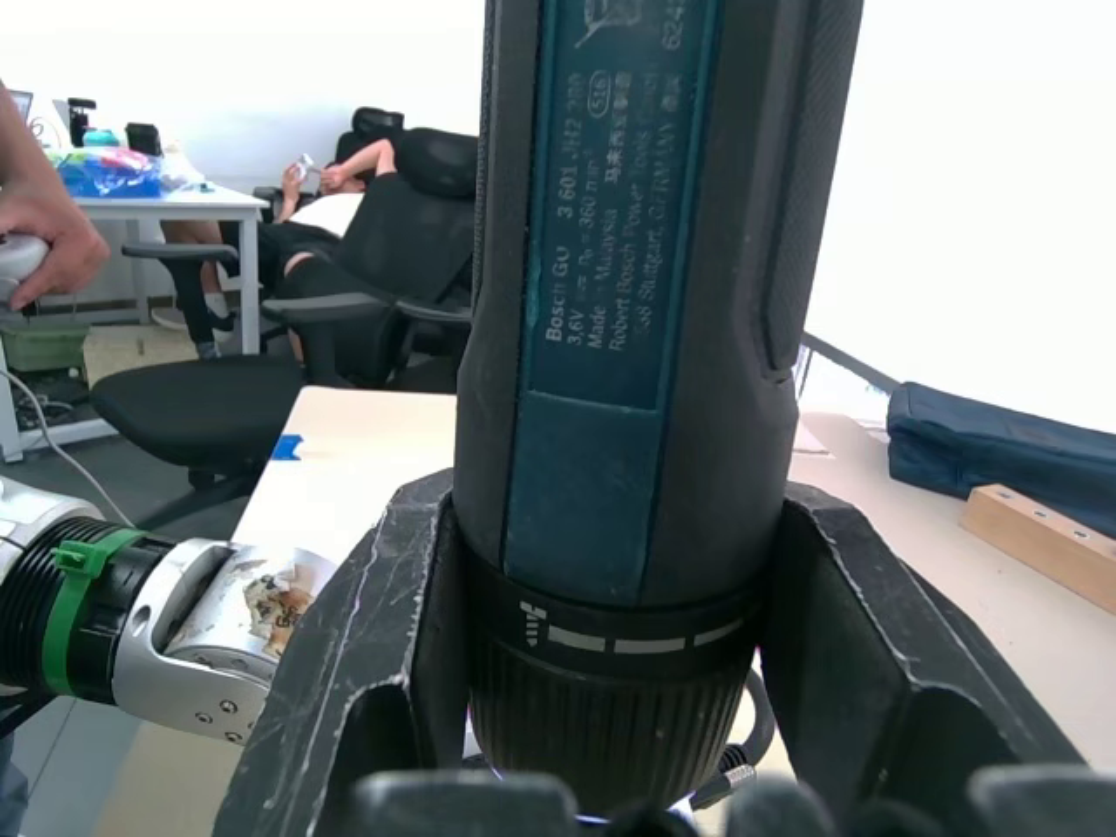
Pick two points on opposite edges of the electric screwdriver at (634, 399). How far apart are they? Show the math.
Physical size ≈ 3.4 cm
Endpoints: (458, 385), (795, 412)
Size in the image = sqrt((795 - 458)^2 + (412 - 385)^2) = 338 px
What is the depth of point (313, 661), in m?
0.059
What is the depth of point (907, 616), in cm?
6.1
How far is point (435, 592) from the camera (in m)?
0.064
